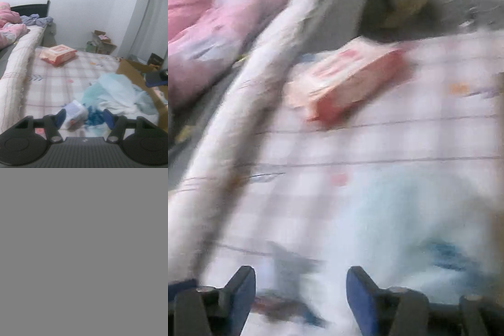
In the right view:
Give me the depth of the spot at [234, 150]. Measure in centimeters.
52.9 cm
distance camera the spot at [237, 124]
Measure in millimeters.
558 mm
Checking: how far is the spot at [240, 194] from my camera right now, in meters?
0.514 m
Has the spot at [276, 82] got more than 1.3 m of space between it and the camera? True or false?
false
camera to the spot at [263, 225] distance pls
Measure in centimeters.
45.7 cm
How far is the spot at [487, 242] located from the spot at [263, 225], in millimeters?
310 mm
